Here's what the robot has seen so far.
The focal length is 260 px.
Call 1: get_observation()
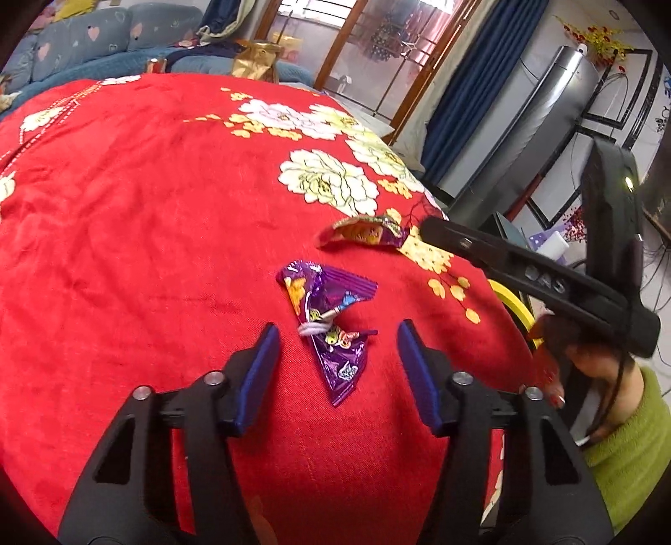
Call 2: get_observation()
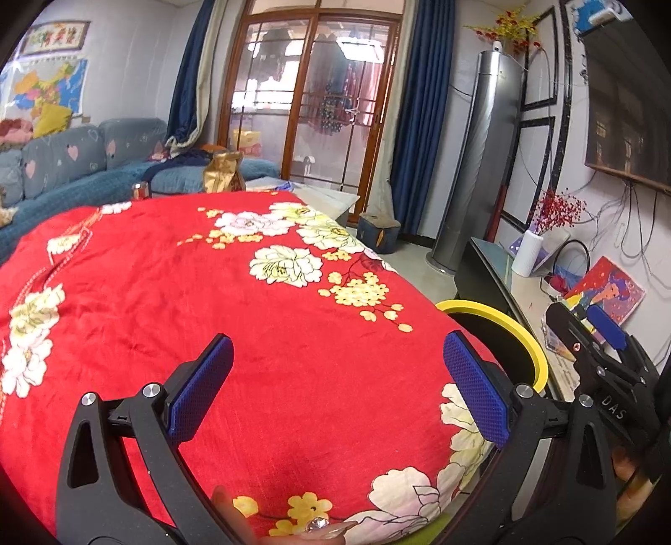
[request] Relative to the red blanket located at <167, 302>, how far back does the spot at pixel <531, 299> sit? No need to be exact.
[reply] about 483 mm
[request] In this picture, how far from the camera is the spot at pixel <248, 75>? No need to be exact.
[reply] about 2068 mm
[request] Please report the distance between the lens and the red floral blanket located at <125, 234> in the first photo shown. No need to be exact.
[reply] about 124 mm
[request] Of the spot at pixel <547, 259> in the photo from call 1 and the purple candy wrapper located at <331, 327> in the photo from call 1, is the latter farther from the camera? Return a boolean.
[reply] true
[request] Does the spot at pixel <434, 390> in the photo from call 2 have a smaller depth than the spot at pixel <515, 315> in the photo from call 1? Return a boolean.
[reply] true
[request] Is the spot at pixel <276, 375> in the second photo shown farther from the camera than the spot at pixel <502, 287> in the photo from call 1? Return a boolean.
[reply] false
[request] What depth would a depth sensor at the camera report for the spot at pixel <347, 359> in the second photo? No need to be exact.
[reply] about 244 mm
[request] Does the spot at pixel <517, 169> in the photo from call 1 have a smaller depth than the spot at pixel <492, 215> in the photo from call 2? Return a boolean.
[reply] true
